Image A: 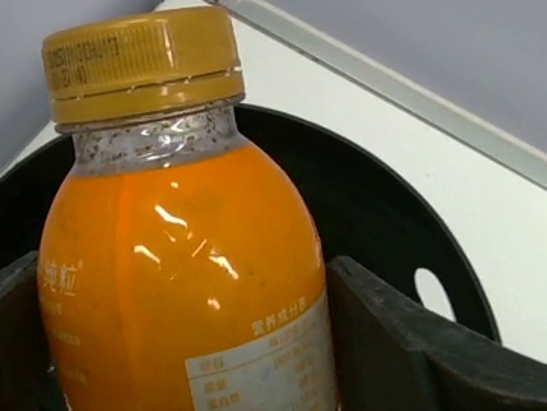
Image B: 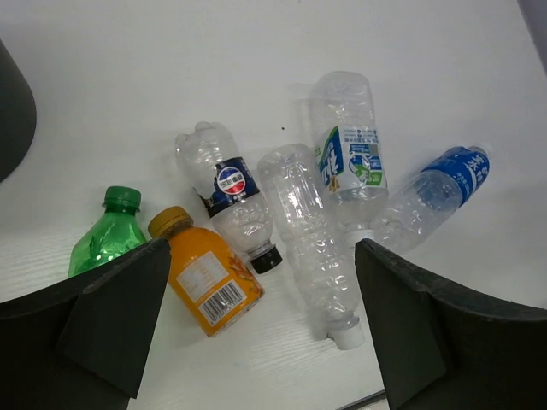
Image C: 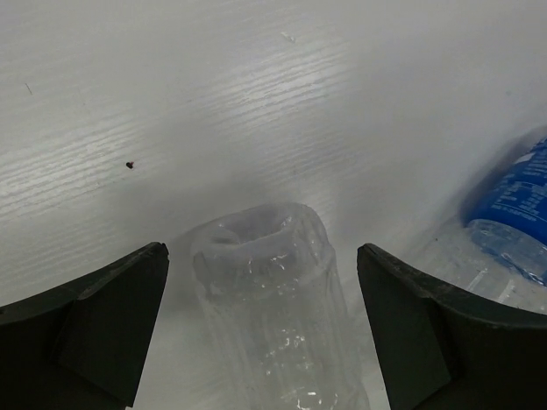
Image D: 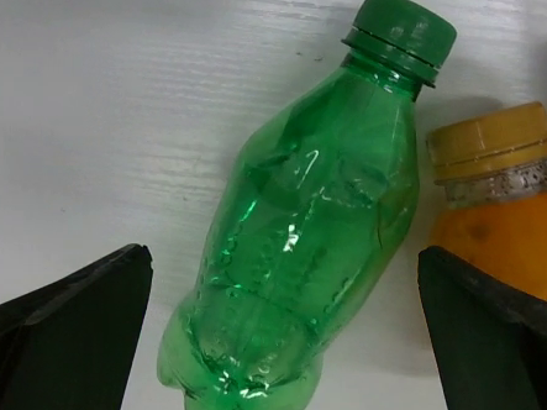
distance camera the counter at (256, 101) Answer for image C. 17.0 centimetres
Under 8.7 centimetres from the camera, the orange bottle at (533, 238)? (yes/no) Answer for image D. no
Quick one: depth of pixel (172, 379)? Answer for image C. 18.5 centimetres
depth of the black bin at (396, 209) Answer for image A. 23.6 centimetres
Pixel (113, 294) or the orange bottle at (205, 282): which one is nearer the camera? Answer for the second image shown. pixel (113, 294)
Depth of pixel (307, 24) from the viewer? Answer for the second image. 44.9 centimetres
